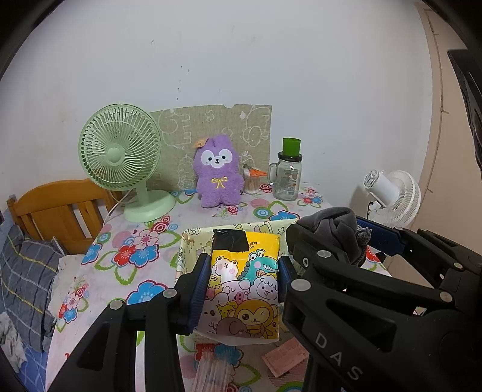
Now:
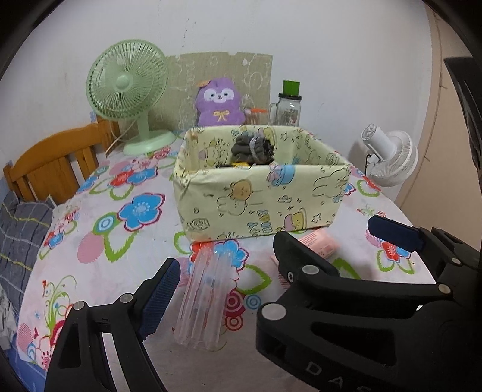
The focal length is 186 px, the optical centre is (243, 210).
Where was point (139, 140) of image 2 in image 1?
[139, 205]
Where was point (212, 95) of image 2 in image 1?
[210, 158]
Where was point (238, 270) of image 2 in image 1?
[234, 368]
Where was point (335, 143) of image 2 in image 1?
[336, 191]
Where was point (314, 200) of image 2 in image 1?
hidden
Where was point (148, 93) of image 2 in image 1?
[141, 166]
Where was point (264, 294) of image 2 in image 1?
[255, 386]
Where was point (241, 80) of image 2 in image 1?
[239, 136]
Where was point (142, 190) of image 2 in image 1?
[146, 275]
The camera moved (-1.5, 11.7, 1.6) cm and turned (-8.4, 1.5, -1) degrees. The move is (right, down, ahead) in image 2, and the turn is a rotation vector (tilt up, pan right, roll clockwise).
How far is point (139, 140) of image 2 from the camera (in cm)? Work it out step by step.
In image 1: (139, 205)
Lens distortion: too large to triangulate
Depth: about 46.7 cm
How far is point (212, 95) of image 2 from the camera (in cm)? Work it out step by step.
In image 1: (210, 158)
Lens distortion: too large to triangulate
Depth: about 46.6 cm
